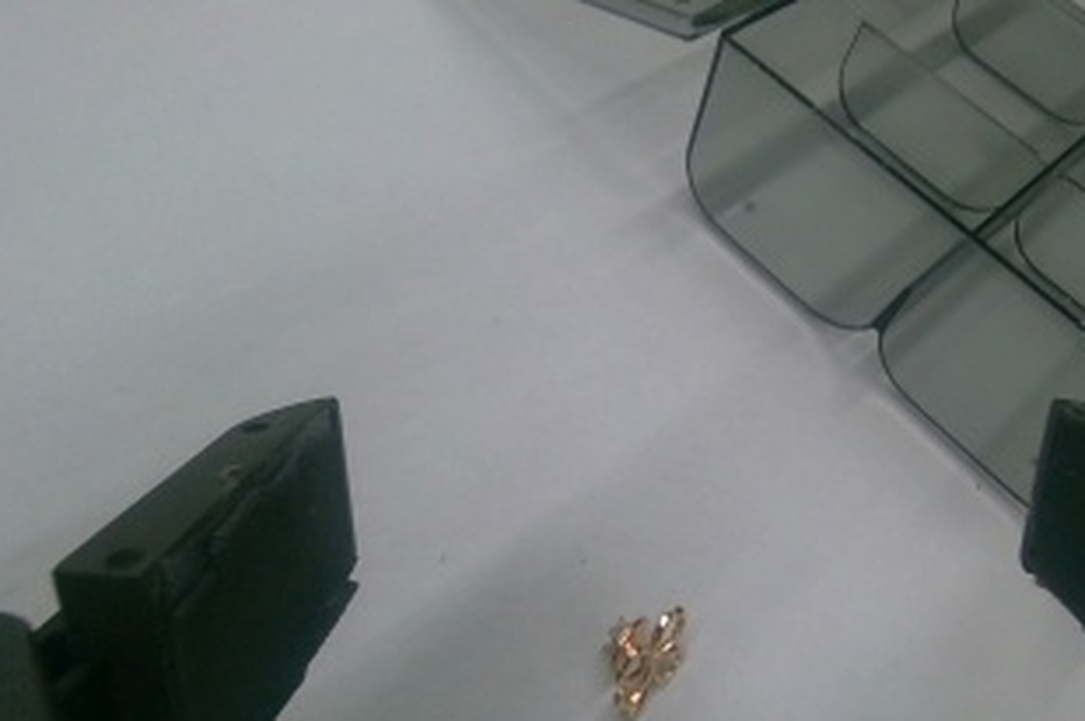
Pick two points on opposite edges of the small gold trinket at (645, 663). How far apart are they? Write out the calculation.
Actual size ≈ 1.2 cm
Opposite edges: (610, 663), (677, 663)
Size in pixels = 677 - 610 = 67 px
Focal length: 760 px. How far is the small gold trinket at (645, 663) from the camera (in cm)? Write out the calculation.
Depth = focal length · actual size / size in pixels = 760 · 1.2 / 67 = 13.6 cm
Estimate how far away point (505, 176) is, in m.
0.185
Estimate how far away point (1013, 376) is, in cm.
14.9
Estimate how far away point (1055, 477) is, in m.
0.089
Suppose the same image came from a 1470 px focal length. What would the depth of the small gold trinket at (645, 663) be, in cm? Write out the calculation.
Depth = focal length · actual size / size in pixels = 1470 · 1.2 / 67 = 26.3 cm
